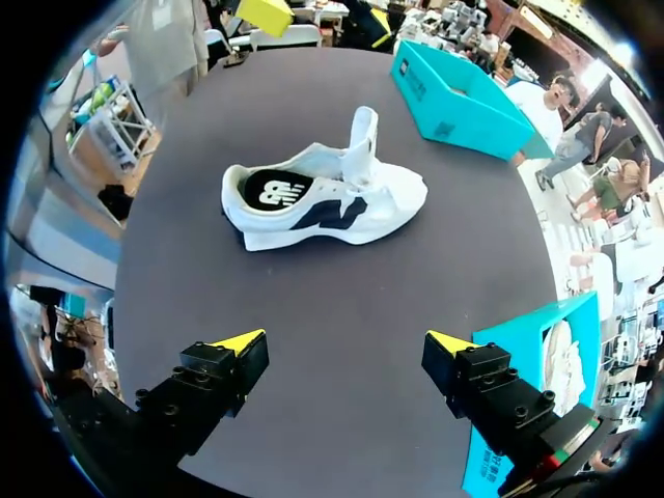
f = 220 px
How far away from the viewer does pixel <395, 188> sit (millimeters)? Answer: 274 millimeters
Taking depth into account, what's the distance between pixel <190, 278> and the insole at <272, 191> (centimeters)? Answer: 18.6 centimeters
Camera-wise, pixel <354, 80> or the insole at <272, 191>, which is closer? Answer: the insole at <272, 191>
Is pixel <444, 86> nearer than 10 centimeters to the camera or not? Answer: no
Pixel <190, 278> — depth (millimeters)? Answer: 269 millimeters
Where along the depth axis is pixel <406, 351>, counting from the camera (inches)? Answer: 11.0 inches
